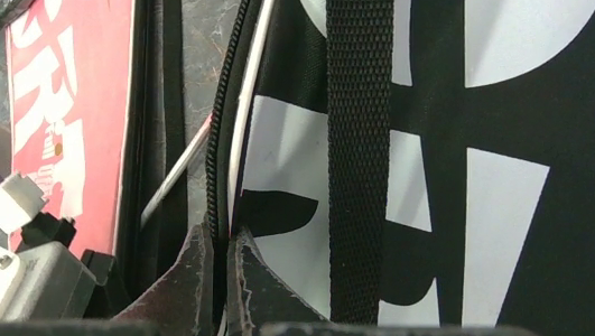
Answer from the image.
[request] What's the z-distance of pixel (89, 136) from the camera in cm? Digits only.
[reply] 36.0
[request] What's the 3D distance pixel (594, 109) to pixel (556, 287) in cm? Digits only.
[reply] 7.0
[request] Estimate the camera's range to pixel (589, 270). (Unit: cm) Digits only.
[reply] 19.7
[request] How far is pixel (594, 109) from me, looking through this camera in cm? Digits only.
[reply] 20.2
